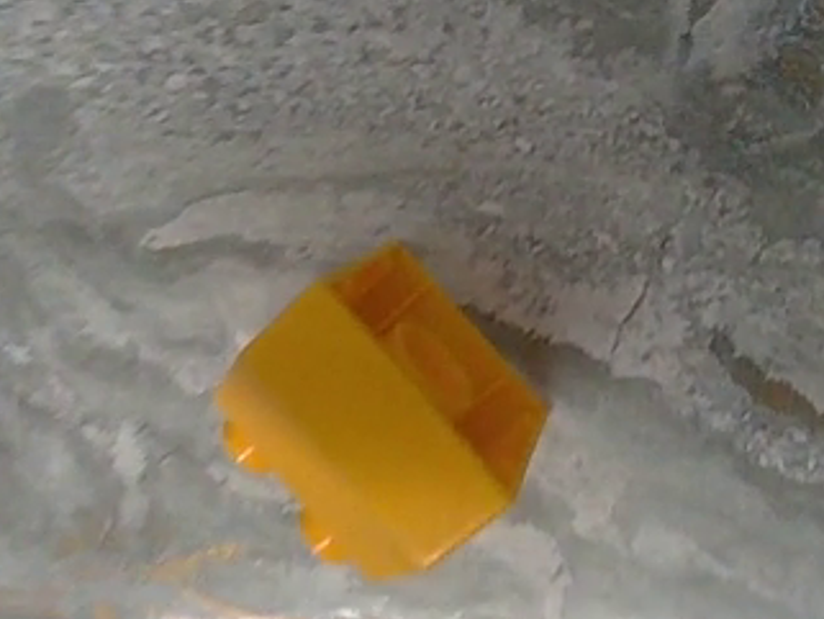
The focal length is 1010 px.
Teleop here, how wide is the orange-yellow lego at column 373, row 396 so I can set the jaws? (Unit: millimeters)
31
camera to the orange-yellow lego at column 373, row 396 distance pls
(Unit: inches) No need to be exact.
4
